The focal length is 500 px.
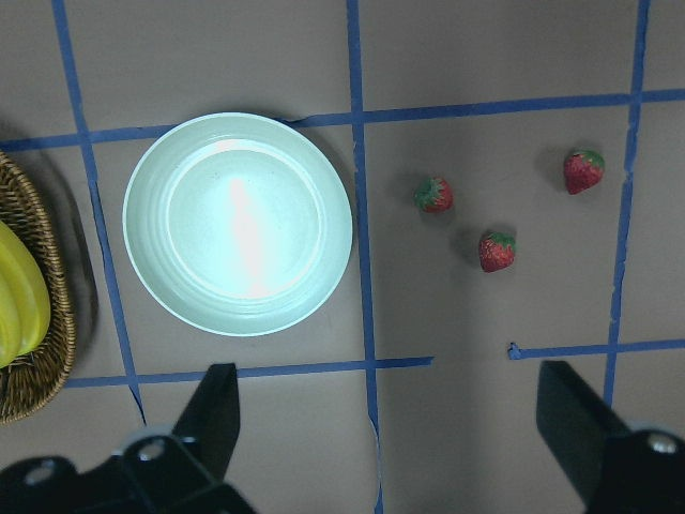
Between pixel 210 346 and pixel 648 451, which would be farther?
pixel 210 346

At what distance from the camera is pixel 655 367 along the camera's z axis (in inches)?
19.80

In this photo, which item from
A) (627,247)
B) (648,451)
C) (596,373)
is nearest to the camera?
(648,451)

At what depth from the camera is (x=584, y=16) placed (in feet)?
1.338

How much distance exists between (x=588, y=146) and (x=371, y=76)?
19.9cm

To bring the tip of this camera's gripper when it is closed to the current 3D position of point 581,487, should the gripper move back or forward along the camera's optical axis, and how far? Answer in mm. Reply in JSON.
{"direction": "back", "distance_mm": 44}

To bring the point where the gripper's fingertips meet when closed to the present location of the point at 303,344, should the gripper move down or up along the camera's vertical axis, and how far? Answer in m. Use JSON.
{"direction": "down", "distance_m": 0.049}

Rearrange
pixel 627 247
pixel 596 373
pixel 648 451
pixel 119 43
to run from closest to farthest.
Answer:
1. pixel 648 451
2. pixel 119 43
3. pixel 627 247
4. pixel 596 373

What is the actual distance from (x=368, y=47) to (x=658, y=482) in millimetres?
392

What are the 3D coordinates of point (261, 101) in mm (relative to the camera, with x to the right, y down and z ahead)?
(-76, -130, 425)

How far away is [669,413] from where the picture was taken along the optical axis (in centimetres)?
51.8

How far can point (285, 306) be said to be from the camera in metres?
0.464

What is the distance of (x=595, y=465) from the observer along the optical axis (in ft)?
0.354

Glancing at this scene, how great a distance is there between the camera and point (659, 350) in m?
0.497

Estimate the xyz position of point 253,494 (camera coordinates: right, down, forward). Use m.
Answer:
(-0.106, 0.260, 0.543)

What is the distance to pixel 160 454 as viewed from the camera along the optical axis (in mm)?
97

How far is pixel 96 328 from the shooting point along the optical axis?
48.5 cm

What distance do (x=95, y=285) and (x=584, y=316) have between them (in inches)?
18.49

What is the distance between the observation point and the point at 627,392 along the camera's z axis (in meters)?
0.511

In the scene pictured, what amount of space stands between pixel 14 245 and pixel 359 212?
0.973ft

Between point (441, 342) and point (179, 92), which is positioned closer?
point (179, 92)

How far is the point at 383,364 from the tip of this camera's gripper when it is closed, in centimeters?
34.8

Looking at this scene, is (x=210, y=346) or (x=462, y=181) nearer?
(x=462, y=181)

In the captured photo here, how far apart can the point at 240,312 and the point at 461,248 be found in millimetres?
214

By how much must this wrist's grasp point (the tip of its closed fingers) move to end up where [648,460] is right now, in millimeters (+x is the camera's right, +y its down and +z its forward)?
(44, 0, -66)

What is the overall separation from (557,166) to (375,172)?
16.1 cm

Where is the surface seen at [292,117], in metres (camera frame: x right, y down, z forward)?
(-0.050, -0.118, 0.429)
